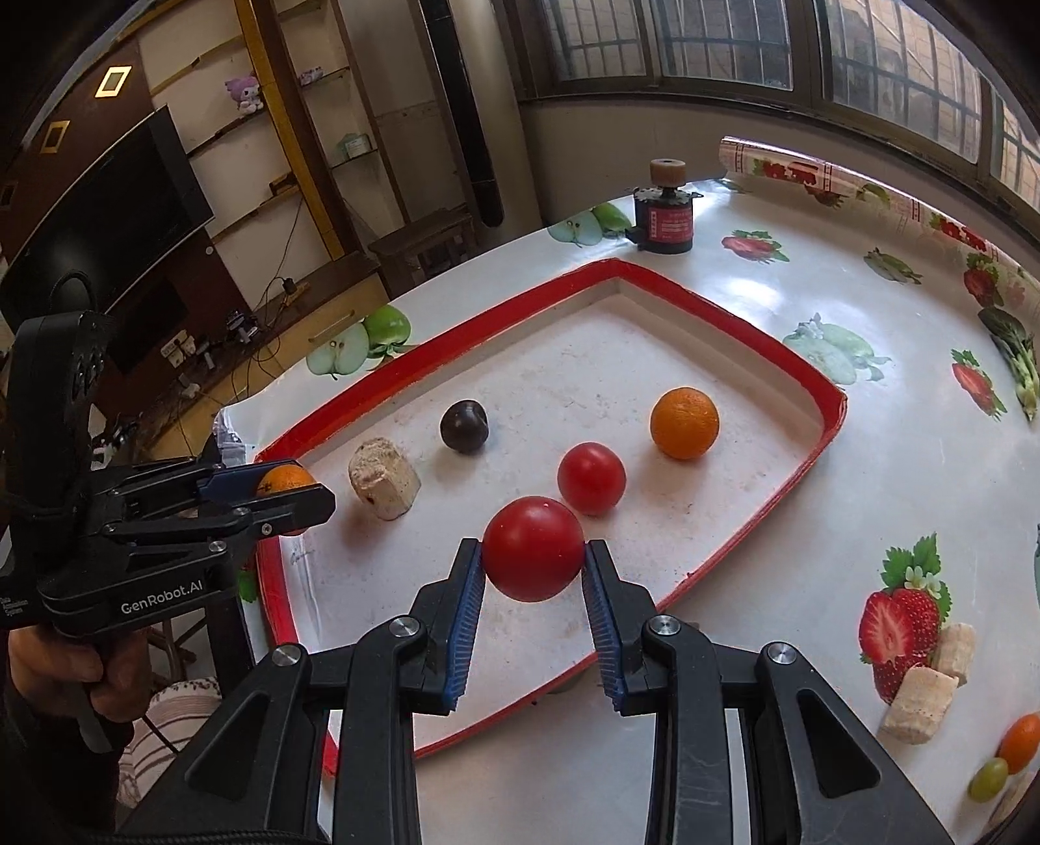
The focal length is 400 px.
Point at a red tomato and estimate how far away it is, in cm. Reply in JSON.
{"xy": [532, 550], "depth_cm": 10.6}
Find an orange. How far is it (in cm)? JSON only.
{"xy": [684, 420], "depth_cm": 17.5}
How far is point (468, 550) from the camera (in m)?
0.110
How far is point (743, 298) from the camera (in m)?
0.274
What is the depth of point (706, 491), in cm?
18.0
